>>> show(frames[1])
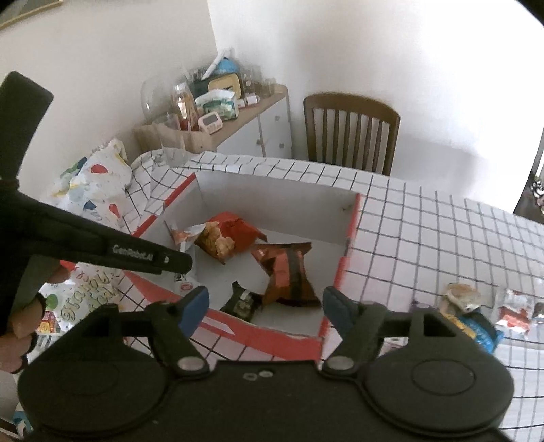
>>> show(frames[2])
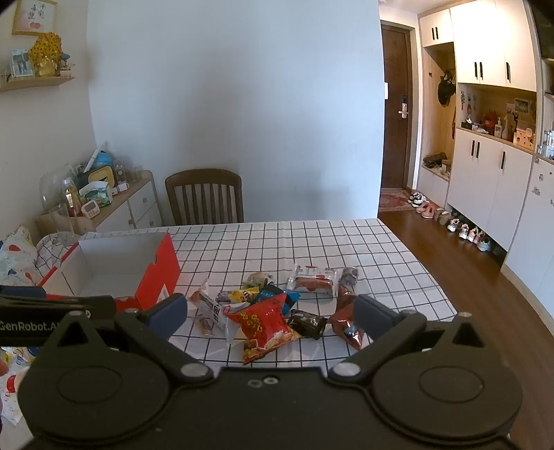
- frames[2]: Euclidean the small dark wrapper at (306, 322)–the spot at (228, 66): 45 in
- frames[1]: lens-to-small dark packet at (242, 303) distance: 12 in
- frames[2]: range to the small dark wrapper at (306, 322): 15 in
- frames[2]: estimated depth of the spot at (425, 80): 81 in
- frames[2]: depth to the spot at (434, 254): 69 in
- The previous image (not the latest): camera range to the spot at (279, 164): 23 in
